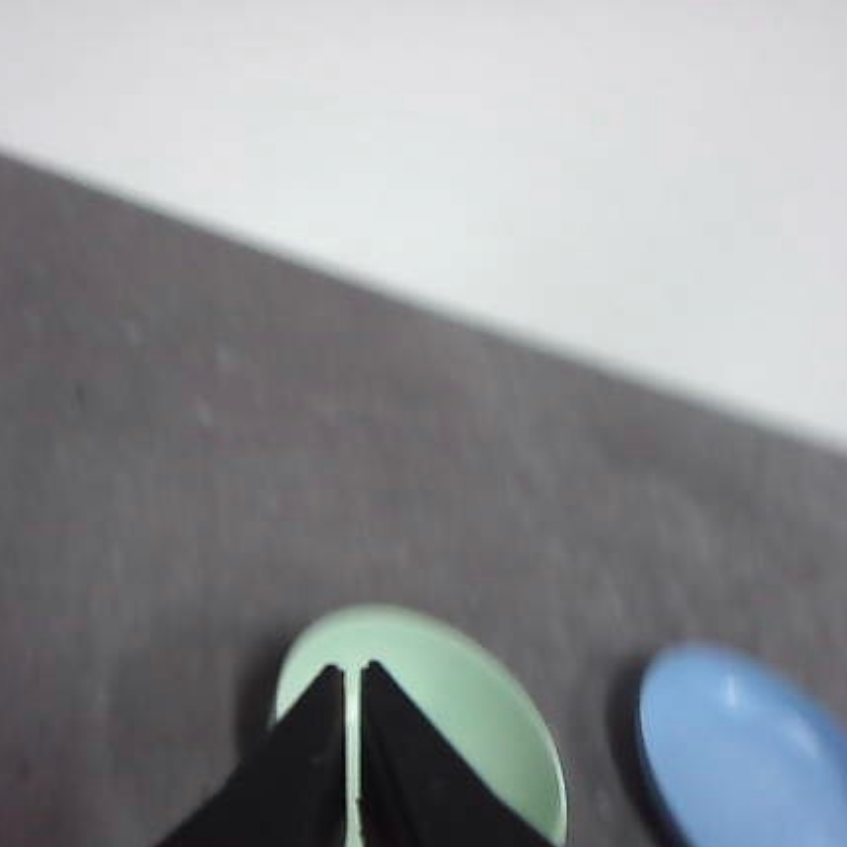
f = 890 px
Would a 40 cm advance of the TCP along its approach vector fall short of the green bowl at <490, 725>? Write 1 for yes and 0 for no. 0
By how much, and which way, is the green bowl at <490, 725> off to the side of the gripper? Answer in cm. right by 6.3 cm
